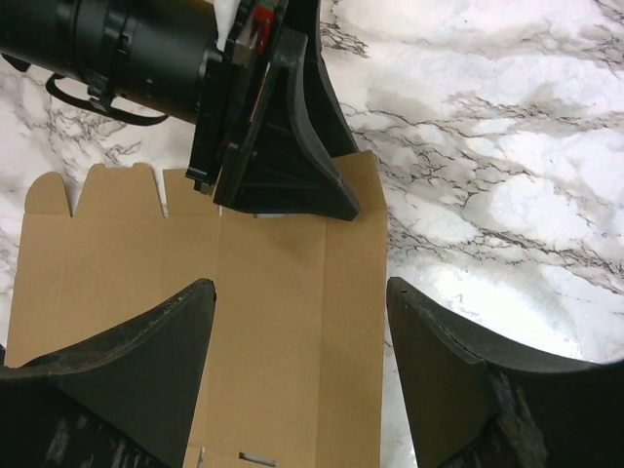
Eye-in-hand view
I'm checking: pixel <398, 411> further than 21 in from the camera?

no

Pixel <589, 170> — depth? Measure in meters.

0.26 m

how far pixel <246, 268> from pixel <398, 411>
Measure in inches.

6 in

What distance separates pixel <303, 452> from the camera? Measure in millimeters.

264 mm

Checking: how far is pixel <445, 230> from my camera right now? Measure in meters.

0.27 m

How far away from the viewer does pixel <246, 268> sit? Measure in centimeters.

30 cm

